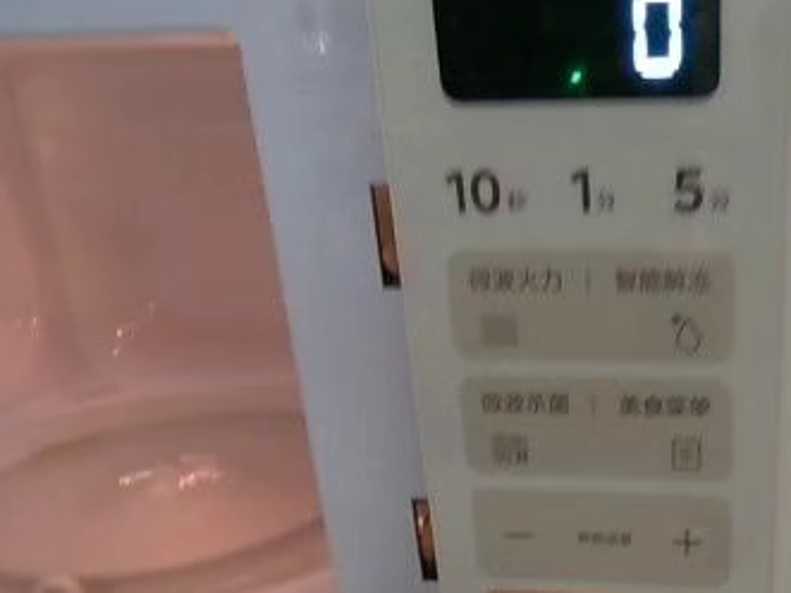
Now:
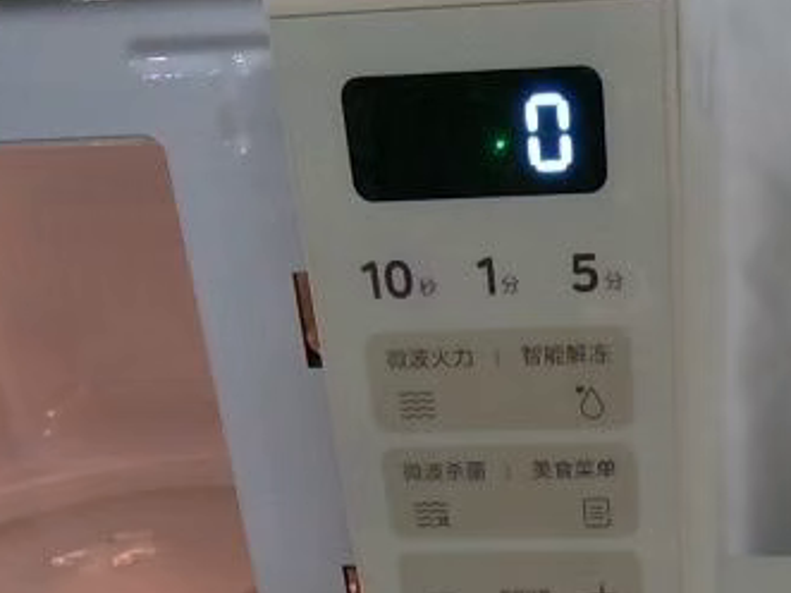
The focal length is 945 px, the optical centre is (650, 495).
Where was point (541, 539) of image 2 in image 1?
[624, 480]
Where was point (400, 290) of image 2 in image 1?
[486, 204]
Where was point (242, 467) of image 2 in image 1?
[313, 391]
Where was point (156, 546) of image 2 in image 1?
[221, 470]
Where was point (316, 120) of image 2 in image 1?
[404, 12]
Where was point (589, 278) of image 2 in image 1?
[692, 197]
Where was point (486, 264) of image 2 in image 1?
[581, 177]
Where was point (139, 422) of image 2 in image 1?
[206, 344]
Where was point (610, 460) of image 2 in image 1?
[704, 397]
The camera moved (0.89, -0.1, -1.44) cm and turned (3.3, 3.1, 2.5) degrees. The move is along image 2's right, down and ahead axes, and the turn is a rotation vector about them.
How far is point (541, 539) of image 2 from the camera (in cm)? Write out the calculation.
Same point in image 1: (624, 480)
Lens distortion: small
Without the rotation = (624, 480) rotated by (-3.3, -3.1, -2.5) degrees = (573, 537)
Disparity in x = 573 − 541 = 32 px
Pixels from centre = 573 − 650 = -77 px
Depth = (focal length × move right − pixels from centre × move ahead) / disparity = (945 × 0.89 − (-77) × (-1.44)) / 32 = (841.05 − 110.88) / 32 = 730.17 / 32 = 22.8 cm
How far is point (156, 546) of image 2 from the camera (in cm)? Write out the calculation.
Same point in image 1: (221, 470)
Lens distortion: small
Without the rotation = (221, 470) rotated by (-3.3, -3.1, -2.5) degrees = (158, 545)
Disparity in x = 158 − 156 = 2 px, too small to triangulate
Estimated depth ≈ 41.7 cm
